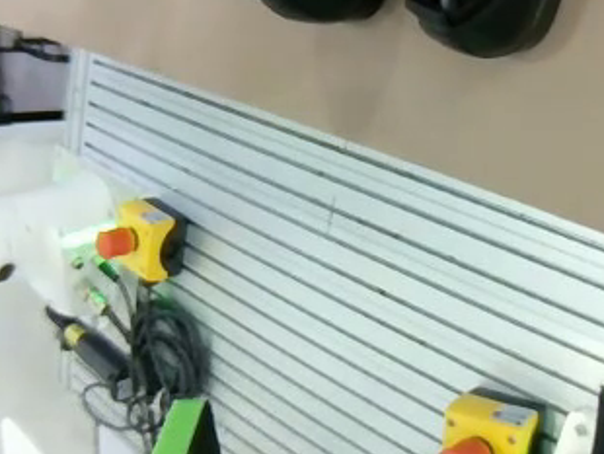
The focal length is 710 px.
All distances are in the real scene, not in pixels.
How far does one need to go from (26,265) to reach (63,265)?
5.1 cm

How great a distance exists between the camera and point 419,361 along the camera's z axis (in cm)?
66.9

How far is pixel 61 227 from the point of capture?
894 millimetres

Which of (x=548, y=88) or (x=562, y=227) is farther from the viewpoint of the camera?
(x=562, y=227)

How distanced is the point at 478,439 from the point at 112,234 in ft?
1.59

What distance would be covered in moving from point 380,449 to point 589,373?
0.851 feet

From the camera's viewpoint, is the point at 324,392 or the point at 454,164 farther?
the point at 324,392

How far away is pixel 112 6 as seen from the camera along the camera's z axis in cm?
68.6

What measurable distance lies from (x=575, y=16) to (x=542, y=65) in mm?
37

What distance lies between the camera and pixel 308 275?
29.46 inches

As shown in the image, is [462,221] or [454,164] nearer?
[454,164]

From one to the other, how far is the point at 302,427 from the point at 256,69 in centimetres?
43.0

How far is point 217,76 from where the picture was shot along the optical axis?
23.42 inches

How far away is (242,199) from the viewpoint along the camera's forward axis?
2.621 ft

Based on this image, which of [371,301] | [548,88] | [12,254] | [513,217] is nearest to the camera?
[548,88]

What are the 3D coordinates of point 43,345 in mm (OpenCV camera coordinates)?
(-464, 211, 1203)

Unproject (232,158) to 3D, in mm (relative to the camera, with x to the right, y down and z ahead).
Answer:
(-79, -76, 798)

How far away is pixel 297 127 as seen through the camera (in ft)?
2.37

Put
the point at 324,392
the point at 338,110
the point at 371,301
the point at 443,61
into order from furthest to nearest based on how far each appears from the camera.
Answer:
the point at 324,392 → the point at 371,301 → the point at 338,110 → the point at 443,61

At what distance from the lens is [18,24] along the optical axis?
834 mm

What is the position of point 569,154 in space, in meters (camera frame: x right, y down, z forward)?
(0.159, -0.043, 0.401)

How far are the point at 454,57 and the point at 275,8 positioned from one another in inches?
4.70

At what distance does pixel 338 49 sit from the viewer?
1.657 ft
